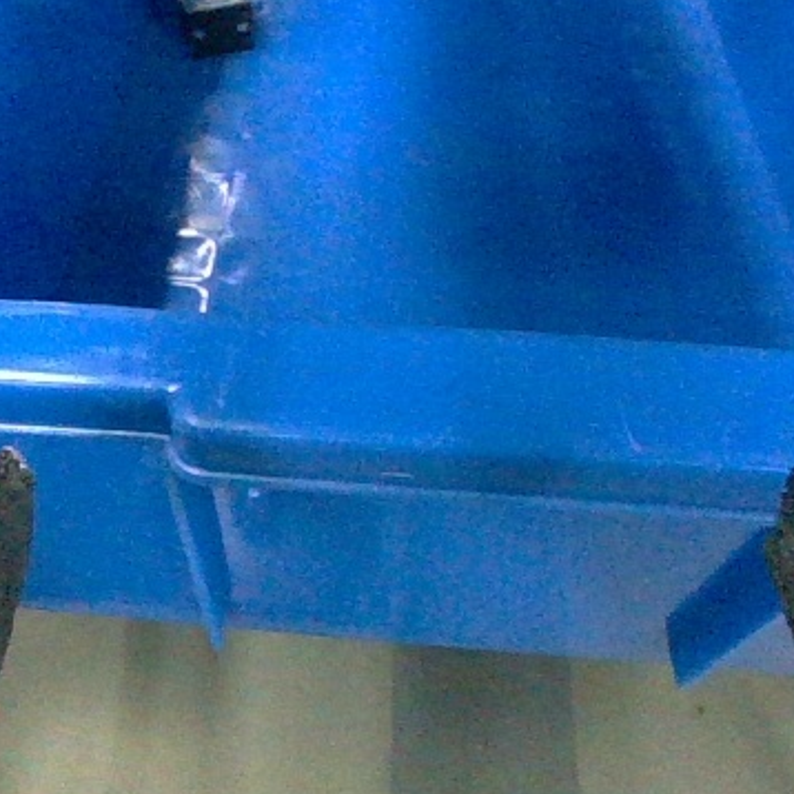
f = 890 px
| sideways alignment to the blue bin seen at (744,60) (cm; use signs: + is right) | +20.7 |
| fingers to the blue bin seen at (744,60) forward along the gripper's axis (cm) | 38.7 |
